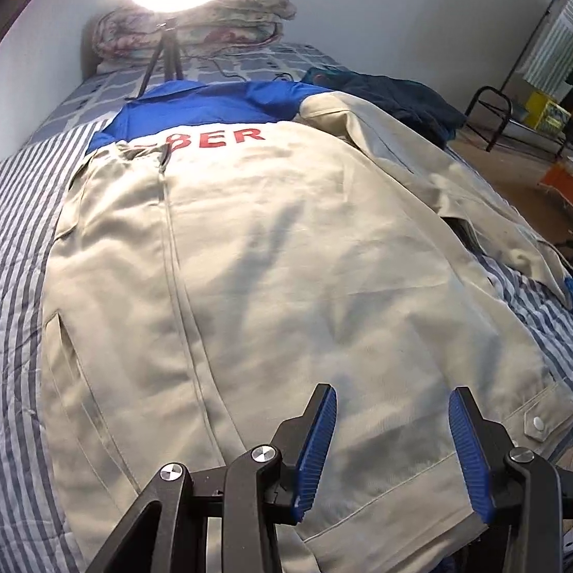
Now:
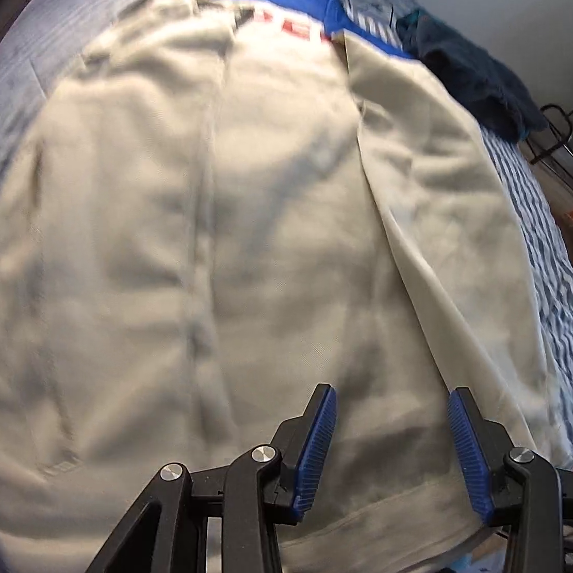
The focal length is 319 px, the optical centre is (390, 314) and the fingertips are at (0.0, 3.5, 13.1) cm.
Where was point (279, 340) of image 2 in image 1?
[267, 394]
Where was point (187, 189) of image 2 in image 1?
[172, 313]
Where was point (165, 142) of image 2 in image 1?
[144, 285]
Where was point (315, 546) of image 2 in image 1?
[335, 536]
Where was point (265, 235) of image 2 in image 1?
[239, 326]
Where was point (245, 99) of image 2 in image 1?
[190, 226]
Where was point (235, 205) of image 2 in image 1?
[210, 312]
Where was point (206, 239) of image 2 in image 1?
[197, 343]
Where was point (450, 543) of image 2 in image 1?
[456, 518]
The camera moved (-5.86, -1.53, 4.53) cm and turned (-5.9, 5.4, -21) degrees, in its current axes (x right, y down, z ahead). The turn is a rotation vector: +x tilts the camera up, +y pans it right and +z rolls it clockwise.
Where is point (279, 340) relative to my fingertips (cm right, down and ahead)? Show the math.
Match in image 1: (267, 394)
Lens distortion: too large to triangulate
Estimated depth ≈ 15.3 cm
Right of the camera ≈ -5.6 cm
Down from the camera ≈ 1.3 cm
Offset = (right, down, depth) − fingertips = (-5.6, 1.3, 15.3) − (0.0, 3.5, 13.1) = (-5.6, -2.2, 2.2) cm
Between the fingers? no
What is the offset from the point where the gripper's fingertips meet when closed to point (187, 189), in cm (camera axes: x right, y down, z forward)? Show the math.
Match in image 1: (172, 313)
Lens distortion: too large to triangulate
Estimated depth ≈ 13.8 cm
Right of the camera ≈ -11.1 cm
Down from the camera ≈ -6.8 cm
Offset = (right, down, depth) − fingertips = (-11.1, -6.8, 13.8) − (0.0, 3.5, 13.1) = (-11.1, -10.3, 0.7) cm
Between the fingers? no
